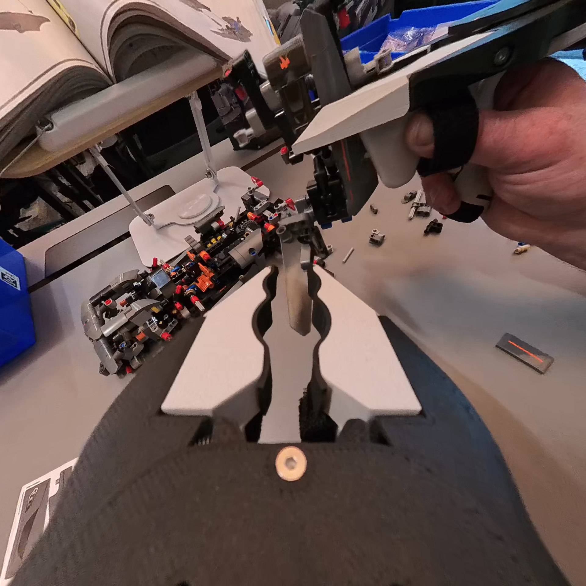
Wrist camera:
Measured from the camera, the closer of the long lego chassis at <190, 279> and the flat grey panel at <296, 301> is the flat grey panel.
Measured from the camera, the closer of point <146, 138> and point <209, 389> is point <209, 389>.
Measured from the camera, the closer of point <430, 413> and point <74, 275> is point <430, 413>.
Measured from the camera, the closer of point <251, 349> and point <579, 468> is point <251, 349>.
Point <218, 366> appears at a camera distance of 74 mm.
